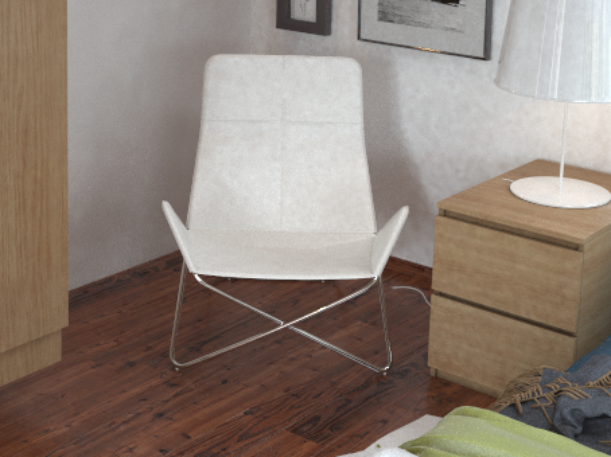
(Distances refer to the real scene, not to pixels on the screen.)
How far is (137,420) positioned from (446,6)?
1.63 metres

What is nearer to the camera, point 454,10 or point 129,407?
point 129,407

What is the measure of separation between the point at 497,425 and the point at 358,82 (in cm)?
159

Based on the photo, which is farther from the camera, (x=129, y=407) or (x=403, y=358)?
(x=403, y=358)

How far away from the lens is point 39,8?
9.09 ft

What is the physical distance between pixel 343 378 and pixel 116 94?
47.9 inches

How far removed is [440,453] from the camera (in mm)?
2258

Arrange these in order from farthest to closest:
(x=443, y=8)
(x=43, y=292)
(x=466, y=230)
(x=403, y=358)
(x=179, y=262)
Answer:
(x=179, y=262) > (x=443, y=8) > (x=403, y=358) > (x=466, y=230) > (x=43, y=292)

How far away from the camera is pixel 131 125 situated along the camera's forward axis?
3.97 m

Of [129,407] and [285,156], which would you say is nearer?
[129,407]

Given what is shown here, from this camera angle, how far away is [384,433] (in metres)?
3.14

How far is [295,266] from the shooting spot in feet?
11.0

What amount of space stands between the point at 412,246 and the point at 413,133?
0.40m

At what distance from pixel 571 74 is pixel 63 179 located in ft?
4.42

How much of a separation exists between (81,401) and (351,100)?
4.12ft

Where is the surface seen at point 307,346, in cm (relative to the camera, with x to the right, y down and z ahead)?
(0, 34, 360)

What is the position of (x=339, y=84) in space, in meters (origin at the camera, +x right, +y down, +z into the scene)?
(0.11, -0.46, 3.74)

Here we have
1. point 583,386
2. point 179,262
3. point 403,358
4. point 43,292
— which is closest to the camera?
point 583,386

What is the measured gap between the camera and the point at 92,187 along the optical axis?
153 inches

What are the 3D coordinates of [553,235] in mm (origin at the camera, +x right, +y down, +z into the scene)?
(635, 13, 3087)

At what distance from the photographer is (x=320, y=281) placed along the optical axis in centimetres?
409

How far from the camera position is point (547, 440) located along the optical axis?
2360 mm

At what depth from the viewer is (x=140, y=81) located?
3.95m
